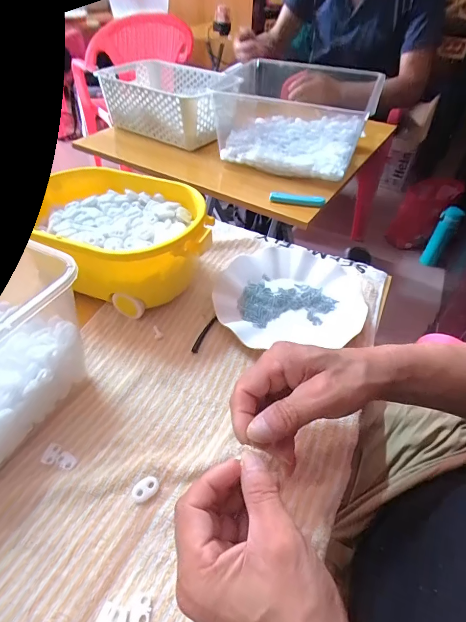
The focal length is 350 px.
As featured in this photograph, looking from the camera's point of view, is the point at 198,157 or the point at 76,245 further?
the point at 198,157

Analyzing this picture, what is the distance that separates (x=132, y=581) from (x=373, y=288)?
407 mm

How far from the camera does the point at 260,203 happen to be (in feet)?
2.069

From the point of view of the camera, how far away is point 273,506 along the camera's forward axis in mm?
207

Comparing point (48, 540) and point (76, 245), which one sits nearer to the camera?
point (48, 540)

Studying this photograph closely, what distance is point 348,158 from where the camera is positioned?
702mm

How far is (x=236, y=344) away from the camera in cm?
39.8

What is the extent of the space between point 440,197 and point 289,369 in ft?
4.711

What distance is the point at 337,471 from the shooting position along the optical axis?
1.009 ft

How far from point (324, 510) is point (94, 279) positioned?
1.058ft

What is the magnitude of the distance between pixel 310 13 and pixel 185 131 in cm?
73.6

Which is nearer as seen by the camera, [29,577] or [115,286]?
[29,577]

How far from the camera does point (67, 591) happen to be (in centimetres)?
24.8

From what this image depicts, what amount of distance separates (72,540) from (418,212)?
1592mm

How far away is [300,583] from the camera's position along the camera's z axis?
17.9cm

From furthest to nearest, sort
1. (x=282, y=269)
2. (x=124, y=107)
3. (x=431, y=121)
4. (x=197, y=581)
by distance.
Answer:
(x=431, y=121)
(x=124, y=107)
(x=282, y=269)
(x=197, y=581)

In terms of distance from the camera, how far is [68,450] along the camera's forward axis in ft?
1.023

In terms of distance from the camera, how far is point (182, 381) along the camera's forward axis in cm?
36.7

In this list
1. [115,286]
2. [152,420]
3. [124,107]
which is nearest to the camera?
[152,420]

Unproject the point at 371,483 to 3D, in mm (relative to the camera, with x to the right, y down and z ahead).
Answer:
(145, 179, 363)

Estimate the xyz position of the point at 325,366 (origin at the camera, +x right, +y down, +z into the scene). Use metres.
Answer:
(0.068, 0.040, 0.256)

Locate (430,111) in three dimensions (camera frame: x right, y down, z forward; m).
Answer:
(0.923, -0.932, 1.630)
